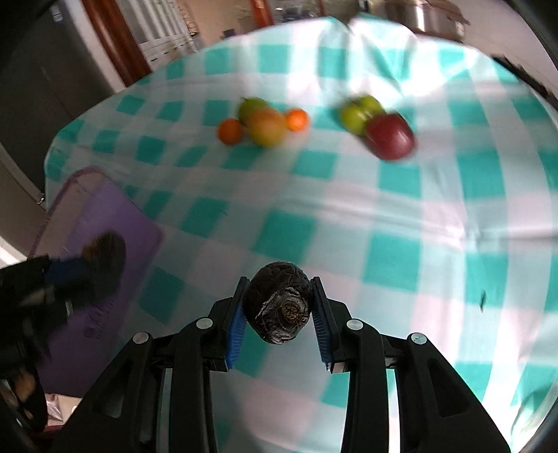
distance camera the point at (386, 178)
23.1 cm

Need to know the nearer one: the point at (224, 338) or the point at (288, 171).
the point at (224, 338)

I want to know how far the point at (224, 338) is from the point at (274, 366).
11.2 cm

